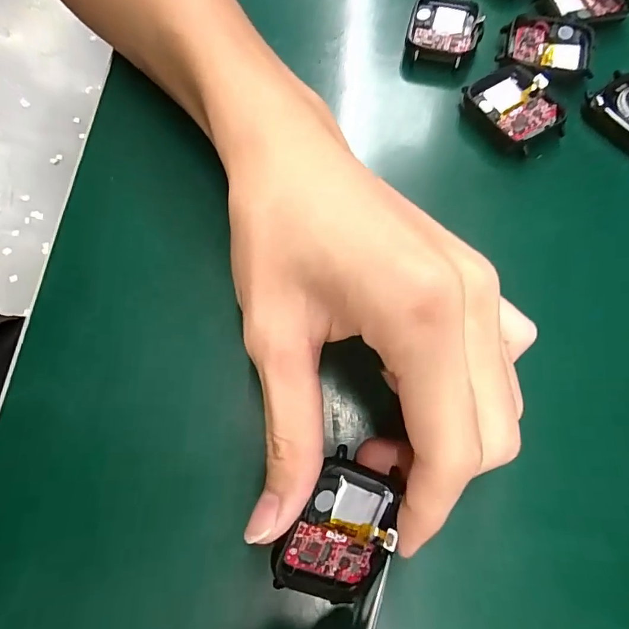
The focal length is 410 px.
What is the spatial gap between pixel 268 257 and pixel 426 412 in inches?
2.53

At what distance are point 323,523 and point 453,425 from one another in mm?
58

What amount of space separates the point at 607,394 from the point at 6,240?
1259 millimetres

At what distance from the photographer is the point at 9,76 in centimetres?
120.3

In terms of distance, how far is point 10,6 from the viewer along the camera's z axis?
1334mm

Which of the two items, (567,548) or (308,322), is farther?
(567,548)

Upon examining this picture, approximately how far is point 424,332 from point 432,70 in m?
0.186

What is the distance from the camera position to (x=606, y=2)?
0.228 m

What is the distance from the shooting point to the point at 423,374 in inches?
4.21

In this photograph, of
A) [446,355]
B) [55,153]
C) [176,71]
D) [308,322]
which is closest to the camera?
[446,355]

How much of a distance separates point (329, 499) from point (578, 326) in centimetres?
20.1

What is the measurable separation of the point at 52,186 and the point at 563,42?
4.068ft

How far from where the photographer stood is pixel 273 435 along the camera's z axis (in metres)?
0.130

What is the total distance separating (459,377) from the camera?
10.8cm

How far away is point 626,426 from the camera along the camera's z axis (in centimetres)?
23.9

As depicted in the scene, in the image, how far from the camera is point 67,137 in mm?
1155

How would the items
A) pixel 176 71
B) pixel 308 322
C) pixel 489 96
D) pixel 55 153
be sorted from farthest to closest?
pixel 55 153 > pixel 489 96 > pixel 176 71 > pixel 308 322

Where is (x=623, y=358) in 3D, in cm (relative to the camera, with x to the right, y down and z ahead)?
(18.3, 2.6, 24.4)

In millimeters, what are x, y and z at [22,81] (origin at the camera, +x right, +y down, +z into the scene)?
(-852, -679, 1204)

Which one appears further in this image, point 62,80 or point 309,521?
point 62,80

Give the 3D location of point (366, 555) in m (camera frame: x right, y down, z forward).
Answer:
(0.018, 0.083, 0.141)

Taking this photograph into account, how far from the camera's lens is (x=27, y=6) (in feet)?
4.375
